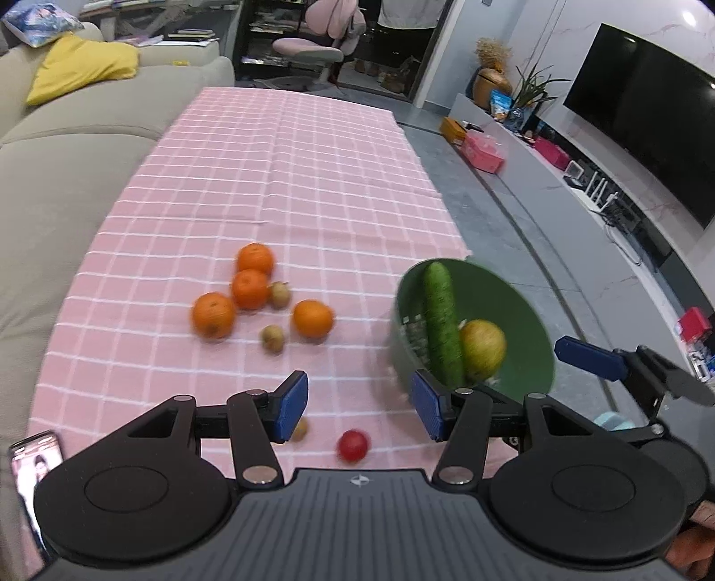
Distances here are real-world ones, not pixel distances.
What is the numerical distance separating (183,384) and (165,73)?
3.775 feet

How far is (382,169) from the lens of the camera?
0.651 m

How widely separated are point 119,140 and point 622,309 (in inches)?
71.88

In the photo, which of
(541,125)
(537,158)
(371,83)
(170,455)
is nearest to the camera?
(170,455)

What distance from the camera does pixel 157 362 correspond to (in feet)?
0.913

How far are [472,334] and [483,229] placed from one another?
1233 millimetres

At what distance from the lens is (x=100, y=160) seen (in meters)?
0.463

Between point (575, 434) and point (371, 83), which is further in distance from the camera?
point (371, 83)

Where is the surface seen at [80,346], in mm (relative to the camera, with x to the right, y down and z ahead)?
(-292, 50, 255)

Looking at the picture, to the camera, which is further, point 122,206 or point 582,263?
point 582,263

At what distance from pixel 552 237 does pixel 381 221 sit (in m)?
1.447

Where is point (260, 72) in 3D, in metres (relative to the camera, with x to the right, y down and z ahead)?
(-0.771, -1.764, 2.078)

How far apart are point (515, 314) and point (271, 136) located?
58.1cm

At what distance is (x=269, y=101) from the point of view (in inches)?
31.02

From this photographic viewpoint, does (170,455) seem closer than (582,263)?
Yes

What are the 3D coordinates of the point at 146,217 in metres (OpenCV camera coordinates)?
(-0.303, -0.115, 0.394)

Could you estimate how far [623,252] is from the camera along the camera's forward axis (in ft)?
3.763

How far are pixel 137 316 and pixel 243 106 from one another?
2.222ft

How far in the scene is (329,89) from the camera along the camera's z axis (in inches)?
78.02

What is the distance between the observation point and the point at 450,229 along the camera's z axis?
1.867 feet

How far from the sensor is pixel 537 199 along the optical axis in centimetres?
164.1

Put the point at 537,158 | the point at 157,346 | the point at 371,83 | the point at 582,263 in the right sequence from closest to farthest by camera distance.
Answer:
the point at 157,346, the point at 582,263, the point at 537,158, the point at 371,83

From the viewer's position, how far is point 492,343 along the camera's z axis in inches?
13.12
